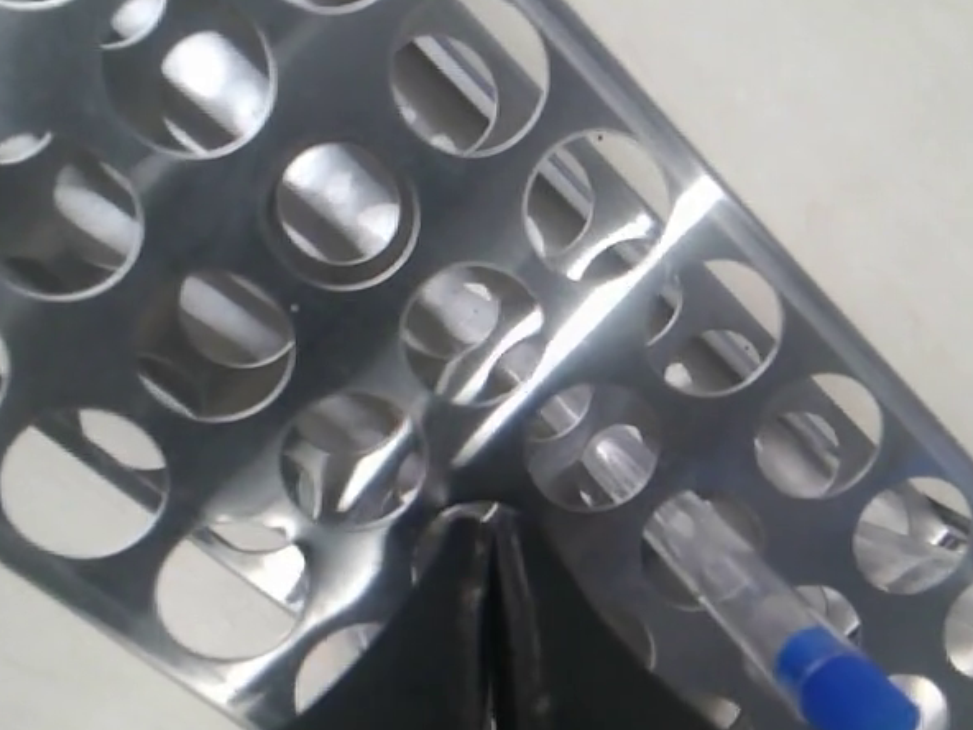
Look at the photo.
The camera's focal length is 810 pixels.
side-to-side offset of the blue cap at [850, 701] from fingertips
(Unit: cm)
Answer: It's 4.4cm to the right.
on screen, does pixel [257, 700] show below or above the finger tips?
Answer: Pixel [257, 700] appears below the finger tips in the picture.
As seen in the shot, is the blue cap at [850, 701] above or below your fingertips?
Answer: The blue cap at [850, 701] appears below the fingertips in the shot.
